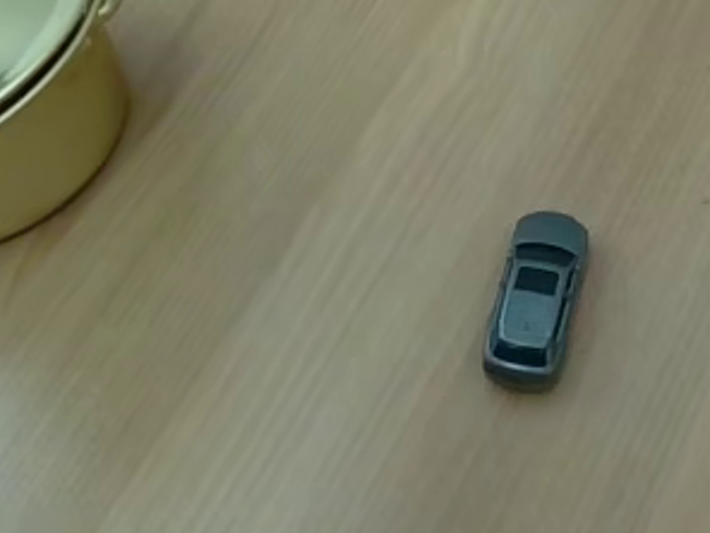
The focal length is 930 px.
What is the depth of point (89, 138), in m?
0.380
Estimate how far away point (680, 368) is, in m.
0.312
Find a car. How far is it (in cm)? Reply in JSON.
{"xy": [521, 354], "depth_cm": 30.2}
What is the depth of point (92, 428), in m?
0.334
